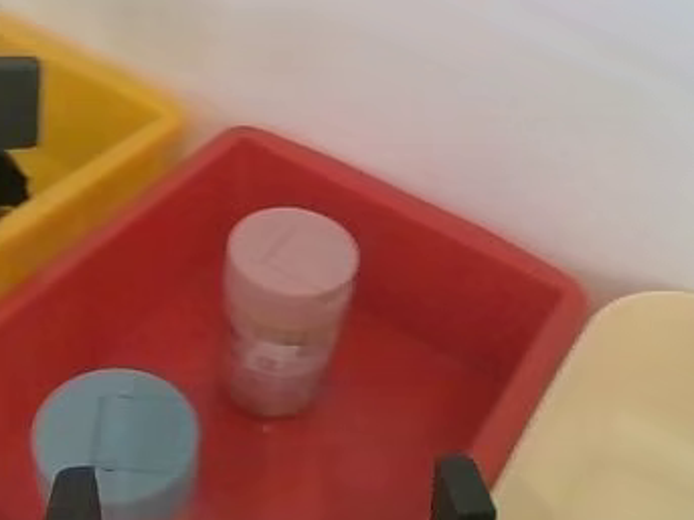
Depth reading at the point at (96, 140) in centimeters?
41

Which would the camera see as farther away: the point at (448, 15) or the point at (253, 201)?
point at (253, 201)

Is distance camera to the point at (389, 330) smaller than 99 cm?
Yes.

Give me the depth of the point at (290, 235). Measure in centimeters.
31

Do you think the point at (565, 150) or the point at (51, 448) is closer to the camera?
point at (51, 448)

What is the true 3D distance from the point at (448, 15) to the point at (290, 235) in centimeters?
11

